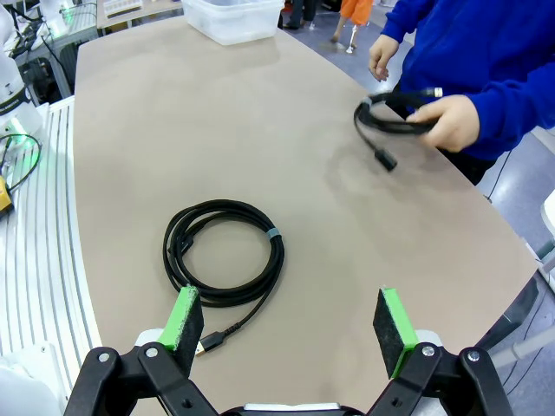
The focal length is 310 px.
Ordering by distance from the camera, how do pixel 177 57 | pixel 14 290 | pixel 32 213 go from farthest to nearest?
pixel 177 57, pixel 32 213, pixel 14 290

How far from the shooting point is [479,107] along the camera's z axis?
380 mm

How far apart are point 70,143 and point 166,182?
500mm

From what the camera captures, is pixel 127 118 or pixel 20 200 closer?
pixel 127 118

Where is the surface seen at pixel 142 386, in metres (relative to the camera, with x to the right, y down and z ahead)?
(-0.045, 0.057, 0.087)

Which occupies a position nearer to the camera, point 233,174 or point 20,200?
point 233,174

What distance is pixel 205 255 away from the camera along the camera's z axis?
1.213 ft

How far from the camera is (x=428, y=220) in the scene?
0.420 metres

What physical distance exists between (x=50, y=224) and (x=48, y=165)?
0.206 metres

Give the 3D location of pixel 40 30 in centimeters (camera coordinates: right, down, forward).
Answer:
(-140.4, -108.8, 121.4)

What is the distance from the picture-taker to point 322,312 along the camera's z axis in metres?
0.334

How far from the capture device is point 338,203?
428mm

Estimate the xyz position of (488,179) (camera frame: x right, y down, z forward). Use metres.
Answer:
(1.463, -0.244, 1.825)

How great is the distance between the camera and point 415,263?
0.378m

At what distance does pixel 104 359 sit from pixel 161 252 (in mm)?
298

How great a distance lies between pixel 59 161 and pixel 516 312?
4.766 feet

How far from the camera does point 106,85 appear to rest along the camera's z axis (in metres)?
0.610

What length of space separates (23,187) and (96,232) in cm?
46.3

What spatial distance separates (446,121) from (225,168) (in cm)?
33.0

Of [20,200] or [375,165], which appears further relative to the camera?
[20,200]

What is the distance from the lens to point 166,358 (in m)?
0.085

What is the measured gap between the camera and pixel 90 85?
613mm

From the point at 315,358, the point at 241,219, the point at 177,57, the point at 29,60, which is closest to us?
the point at 315,358
